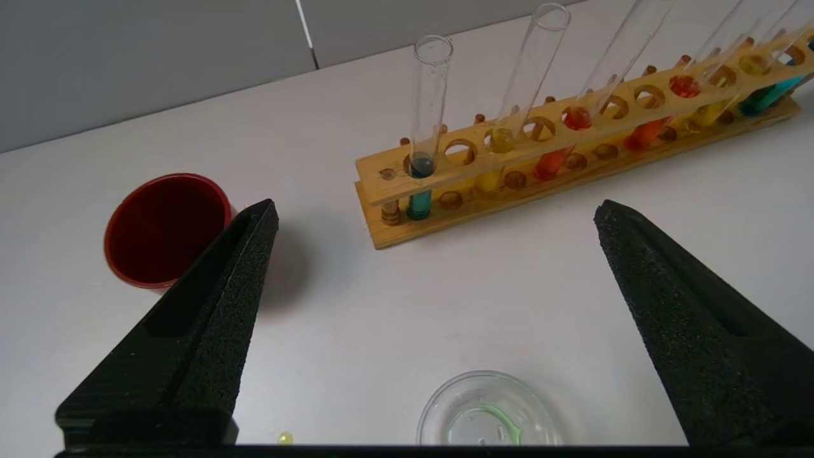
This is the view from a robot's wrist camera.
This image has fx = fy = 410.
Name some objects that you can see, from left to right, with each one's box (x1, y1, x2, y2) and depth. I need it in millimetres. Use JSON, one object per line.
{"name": "red cup", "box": [104, 173, 234, 289], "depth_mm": 304}
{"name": "wooden test tube rack", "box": [355, 31, 814, 249], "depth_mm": 277}
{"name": "glass test tube", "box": [406, 35, 453, 220], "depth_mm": 276}
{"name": "glass test tube", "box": [474, 3, 570, 195], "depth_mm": 201}
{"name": "glass test tube", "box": [534, 0, 675, 181], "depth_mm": 218}

